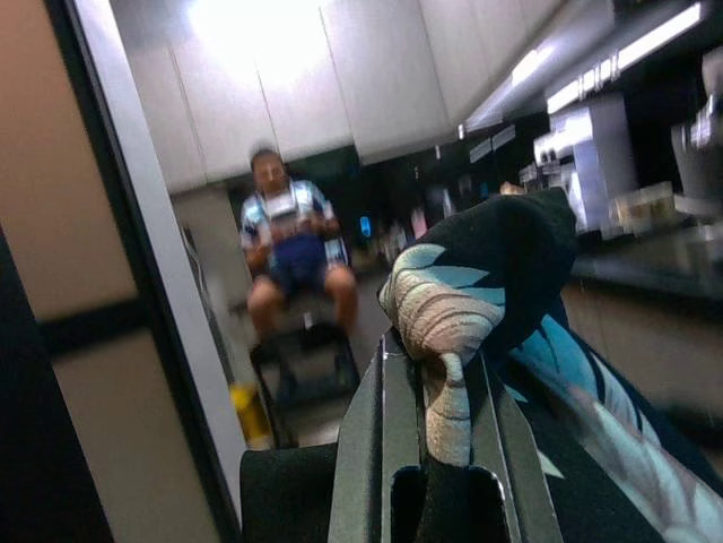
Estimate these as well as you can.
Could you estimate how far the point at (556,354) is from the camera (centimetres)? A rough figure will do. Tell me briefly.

The distance from the camera to the point at (556,354) is 12 cm.

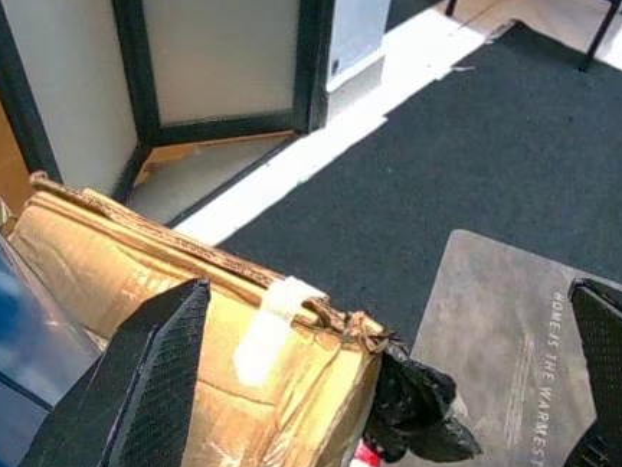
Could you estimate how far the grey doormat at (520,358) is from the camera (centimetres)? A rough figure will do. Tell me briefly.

The distance from the camera to the grey doormat at (520,358) is 81 cm.

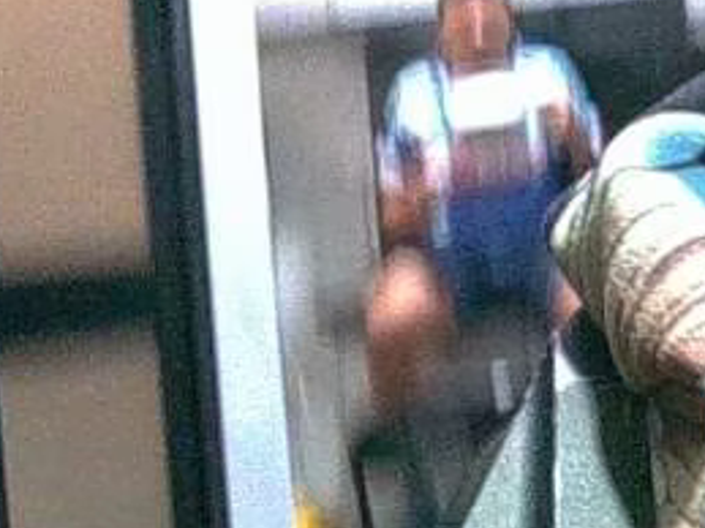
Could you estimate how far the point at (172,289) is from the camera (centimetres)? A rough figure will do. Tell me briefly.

The distance from the camera to the point at (172,289) is 107 cm.

